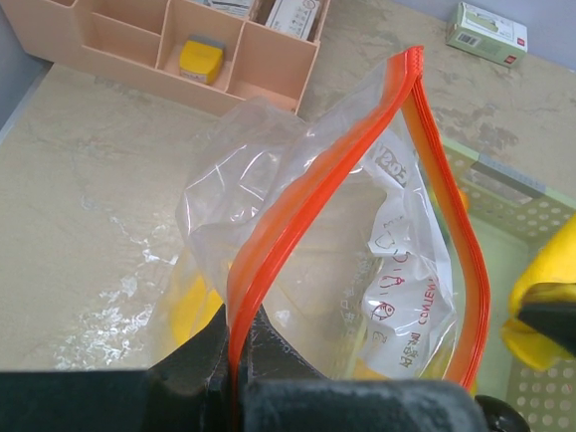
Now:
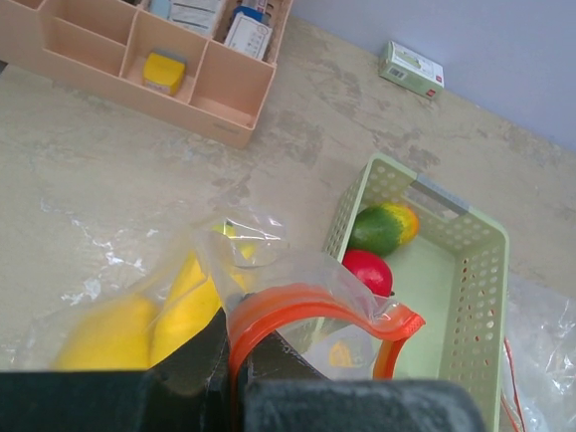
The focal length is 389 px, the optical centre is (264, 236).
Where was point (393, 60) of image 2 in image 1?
[463, 24]
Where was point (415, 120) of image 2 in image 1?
[488, 94]
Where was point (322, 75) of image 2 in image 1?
[378, 48]
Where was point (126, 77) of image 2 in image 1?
[163, 68]
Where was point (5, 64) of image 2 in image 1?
[51, 63]
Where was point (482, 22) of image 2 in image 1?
out of view
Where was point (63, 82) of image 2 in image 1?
[104, 77]
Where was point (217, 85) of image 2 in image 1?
[258, 69]
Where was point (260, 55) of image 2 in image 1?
[305, 32]
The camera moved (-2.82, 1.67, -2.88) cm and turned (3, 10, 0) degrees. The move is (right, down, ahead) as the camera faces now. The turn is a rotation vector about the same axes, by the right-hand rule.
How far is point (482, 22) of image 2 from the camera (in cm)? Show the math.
Same point in image 1: out of view, so can't triangulate
Depth by eye ≈ 61.1 cm
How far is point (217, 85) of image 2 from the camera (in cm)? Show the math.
Same point in image 1: (258, 69)
Lens distortion: small
Corrected for the turn = (258, 69) rotated by (-3, -10, 0) degrees = (190, 90)
Disparity in x = 190 − 217 = -27 px
Pixels from centre = 190 − 264 = -74 px
Depth = (focal length × move right − pixels from centre × move ahead) ÷ disparity = (389 × (-2.82) − (-74) × (-2.88)) ÷ (-27) = (-1096.98 − 213.12) ÷ (-27) = -1310.1 ÷ (-27) = 48.5 cm
